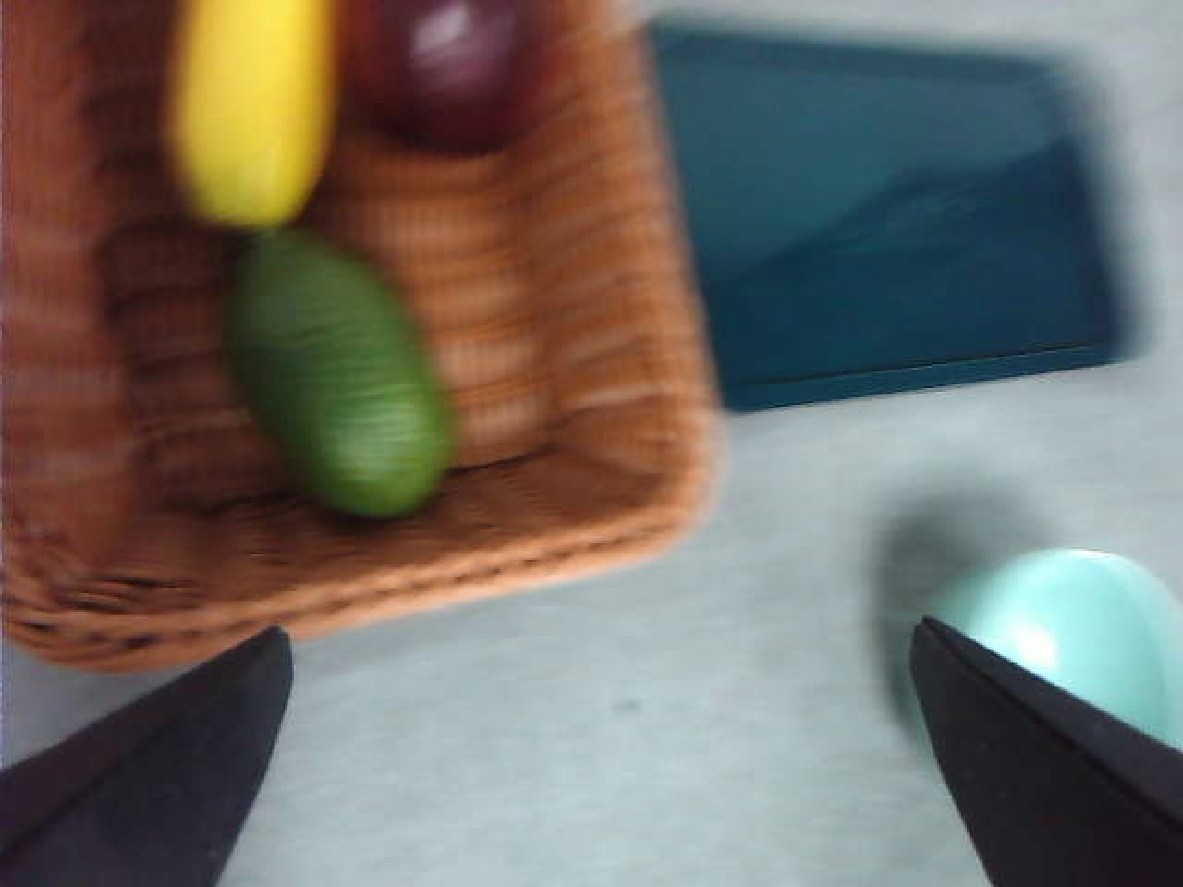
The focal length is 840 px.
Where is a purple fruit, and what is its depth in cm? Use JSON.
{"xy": [455, 65], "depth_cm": 24.3}
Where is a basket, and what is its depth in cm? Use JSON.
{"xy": [610, 473], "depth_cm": 28.0}
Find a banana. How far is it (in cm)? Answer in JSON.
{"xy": [250, 104], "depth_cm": 24.1}
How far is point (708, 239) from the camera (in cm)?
33.9
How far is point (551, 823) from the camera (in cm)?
29.8
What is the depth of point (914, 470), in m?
0.373
